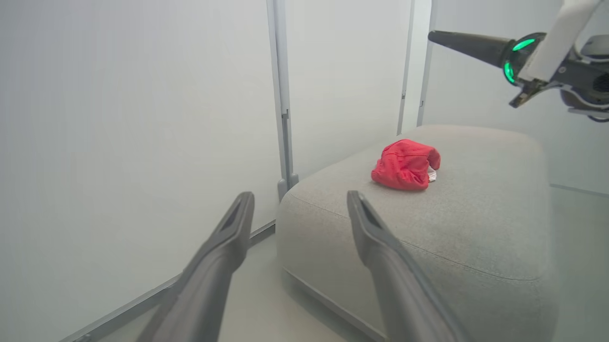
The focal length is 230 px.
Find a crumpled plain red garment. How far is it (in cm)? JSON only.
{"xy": [404, 164], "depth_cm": 48.1}
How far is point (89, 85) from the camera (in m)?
0.430
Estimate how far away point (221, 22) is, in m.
0.597
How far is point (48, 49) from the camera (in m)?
0.374
